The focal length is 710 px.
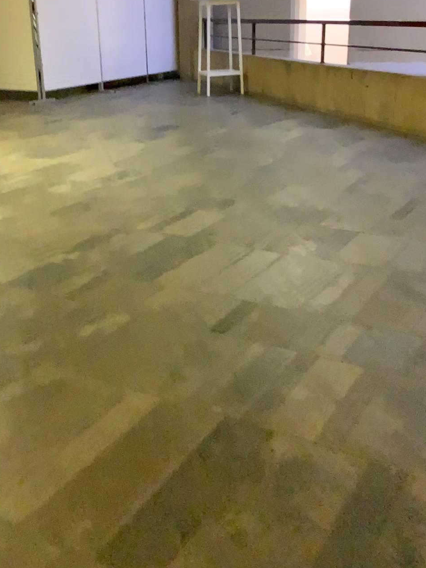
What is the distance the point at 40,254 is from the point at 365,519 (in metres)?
2.05

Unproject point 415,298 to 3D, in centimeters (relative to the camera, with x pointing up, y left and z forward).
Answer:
(-5, -77, 273)

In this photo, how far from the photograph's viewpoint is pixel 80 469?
1761mm

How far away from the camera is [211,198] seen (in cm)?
410

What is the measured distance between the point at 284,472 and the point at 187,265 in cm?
146

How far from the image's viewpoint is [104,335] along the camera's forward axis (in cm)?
245

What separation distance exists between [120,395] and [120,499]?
466mm

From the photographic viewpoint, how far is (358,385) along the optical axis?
2126mm

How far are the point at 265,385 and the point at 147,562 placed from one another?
77 centimetres

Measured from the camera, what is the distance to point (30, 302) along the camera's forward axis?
2701 mm

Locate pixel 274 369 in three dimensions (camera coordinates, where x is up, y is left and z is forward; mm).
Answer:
(-263, -191, 2231)

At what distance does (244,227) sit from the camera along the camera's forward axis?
3.56 meters

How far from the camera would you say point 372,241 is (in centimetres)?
337

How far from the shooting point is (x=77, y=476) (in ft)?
5.69

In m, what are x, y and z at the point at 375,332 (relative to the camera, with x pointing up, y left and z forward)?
(-0.16, -0.56, 2.46)

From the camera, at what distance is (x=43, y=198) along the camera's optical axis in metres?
4.08
